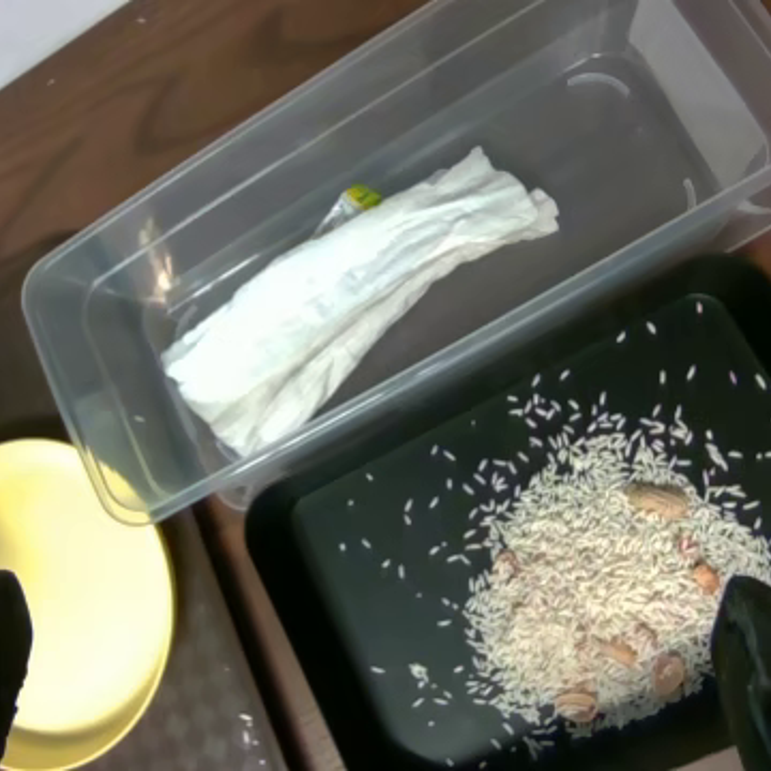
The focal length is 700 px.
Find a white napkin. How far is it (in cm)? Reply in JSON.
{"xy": [262, 363], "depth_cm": 35.0}
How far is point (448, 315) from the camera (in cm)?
36.0
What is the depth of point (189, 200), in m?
0.321
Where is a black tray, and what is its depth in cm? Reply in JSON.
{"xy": [727, 330], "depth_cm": 33.2}
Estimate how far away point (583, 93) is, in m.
0.355
